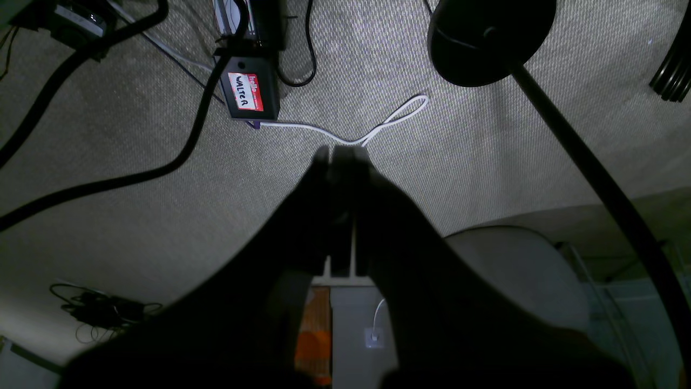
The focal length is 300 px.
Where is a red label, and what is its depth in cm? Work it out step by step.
Position in the image: (248, 92)
Endpoints: (242, 73), (249, 109)
Apparent span = √((249 - 242)² + (109 - 73)²) = 37 px
Actual span ≈ 7.0 cm
Distance = focal length × actual span / apparent span = 300 × 7.0 / 37 = 56.8 cm
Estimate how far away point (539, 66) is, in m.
0.604
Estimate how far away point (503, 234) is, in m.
1.097
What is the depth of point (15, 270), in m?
1.214
